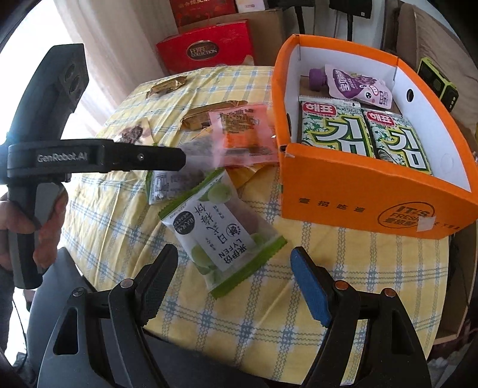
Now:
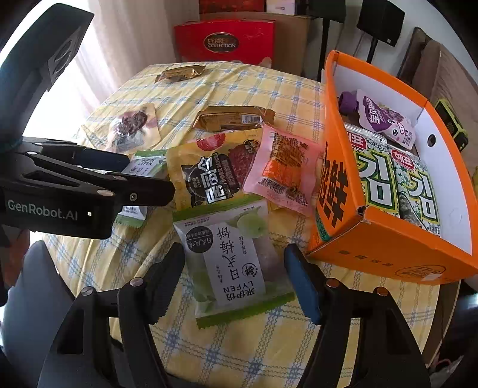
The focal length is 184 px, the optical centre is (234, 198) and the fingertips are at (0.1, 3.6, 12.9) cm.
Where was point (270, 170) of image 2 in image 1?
[228, 142]
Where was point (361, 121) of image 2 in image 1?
[332, 92]
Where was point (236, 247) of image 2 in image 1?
[214, 215]
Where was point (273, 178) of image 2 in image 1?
[233, 146]
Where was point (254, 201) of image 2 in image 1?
[218, 174]
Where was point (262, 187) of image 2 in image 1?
[227, 158]
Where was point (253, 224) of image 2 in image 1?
[220, 191]
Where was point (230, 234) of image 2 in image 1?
[205, 207]
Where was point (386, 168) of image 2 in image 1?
[359, 127]
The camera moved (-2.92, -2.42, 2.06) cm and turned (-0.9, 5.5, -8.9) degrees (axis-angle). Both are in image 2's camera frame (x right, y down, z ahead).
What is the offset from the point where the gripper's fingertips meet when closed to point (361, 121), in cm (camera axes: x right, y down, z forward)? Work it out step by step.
Same point in image 1: (332, 92)
Lens distortion: too large to triangulate
Depth by eye ≈ 16.8 cm
Right of the camera ≈ 15.4 cm
Down from the camera ≈ -9.3 cm
From the fingertips = (right, down, depth) - fingertips = (15.4, -9.3, 16.8) - (0.1, 3.6, 12.9) = (15.3, -12.9, 3.9) cm
Between the fingers? no
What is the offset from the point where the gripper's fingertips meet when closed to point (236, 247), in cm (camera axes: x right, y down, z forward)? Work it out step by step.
Same point in image 1: (214, 215)
Lens distortion: small
Without the rotation = (214, 215) rotated by (0.9, -5.5, 8.9) degrees = (194, 208)
Disparity in x = 194 - 236 = -42 px
Pixels from centre = 194 - 234 = -40 px
Depth = (focal length · move right - pixels from centre · move ahead) / disparity = (184 · (-2.92) - (-40) · 2.06) / (-42) = (-537.28 - (-82.4)) / (-42) = -454.88 / (-42) = 10.8 cm
Right of the camera = (x - centre x) · depth / focal length = (236 - 234) · 10.8 / 184 = 0.1 cm
Down from the camera = (y - centre y) · depth / focal length = (247 - 198) · 10.8 / 184 = 2.9 cm
From the fingertips = (right, down, depth) - fingertips = (0.1, 2.9, 10.8) - (0.1, 3.6, 12.9) = (0.0, -0.7, -2.1) cm
Between the fingers? maybe
